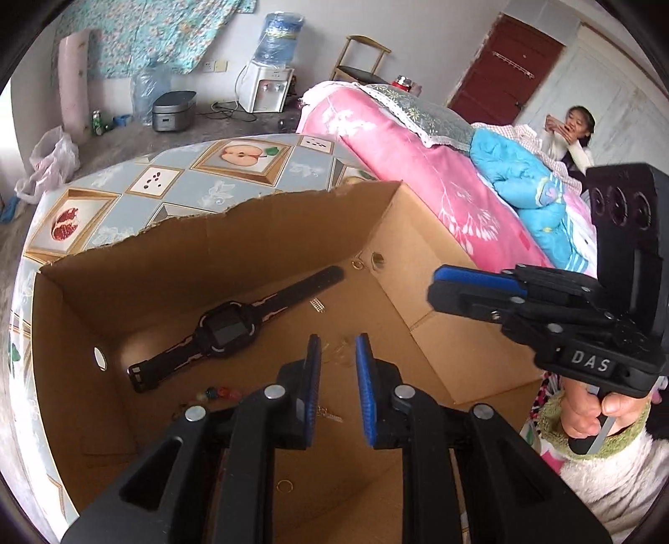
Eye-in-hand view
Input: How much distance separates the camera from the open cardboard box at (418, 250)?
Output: 22.8 cm
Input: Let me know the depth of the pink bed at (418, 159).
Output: 45.2 cm
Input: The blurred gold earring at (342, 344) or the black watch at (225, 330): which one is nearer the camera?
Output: The black watch
